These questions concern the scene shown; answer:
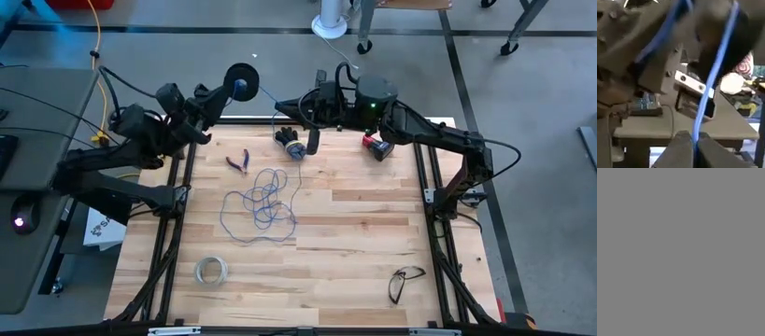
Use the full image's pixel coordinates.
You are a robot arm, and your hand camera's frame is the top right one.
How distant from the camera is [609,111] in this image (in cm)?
31.9

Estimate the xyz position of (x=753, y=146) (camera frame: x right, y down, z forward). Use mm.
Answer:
(751, 647, 2932)

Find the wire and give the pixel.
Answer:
(700, 115)

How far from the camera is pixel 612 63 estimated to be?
0.741 ft

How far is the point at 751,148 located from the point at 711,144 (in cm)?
293.0

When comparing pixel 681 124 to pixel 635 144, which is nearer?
pixel 635 144

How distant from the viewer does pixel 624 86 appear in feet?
0.851

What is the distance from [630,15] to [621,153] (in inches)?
27.48

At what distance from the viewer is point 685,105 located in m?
0.274

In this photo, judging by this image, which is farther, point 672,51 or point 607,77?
point 607,77

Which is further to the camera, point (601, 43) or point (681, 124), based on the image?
point (681, 124)

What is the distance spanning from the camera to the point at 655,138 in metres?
0.827

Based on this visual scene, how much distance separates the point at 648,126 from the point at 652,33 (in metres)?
0.701

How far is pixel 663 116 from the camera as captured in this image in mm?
958

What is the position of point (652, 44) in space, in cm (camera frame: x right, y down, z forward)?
(-2.1, -2.9, 20.6)

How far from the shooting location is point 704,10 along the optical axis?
0.180m

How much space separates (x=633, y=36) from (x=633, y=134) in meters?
0.655

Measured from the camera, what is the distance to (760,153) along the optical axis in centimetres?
250.0
